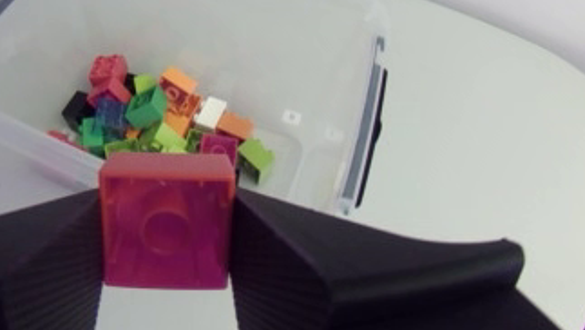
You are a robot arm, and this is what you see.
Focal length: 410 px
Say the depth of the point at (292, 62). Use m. 0.329 m
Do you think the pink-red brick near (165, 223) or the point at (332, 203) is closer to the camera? the pink-red brick near (165, 223)
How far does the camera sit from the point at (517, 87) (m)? 0.501 m
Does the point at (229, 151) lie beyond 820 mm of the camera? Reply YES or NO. NO
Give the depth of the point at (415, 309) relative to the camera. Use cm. 4.9 cm
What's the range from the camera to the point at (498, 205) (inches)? 16.5 in
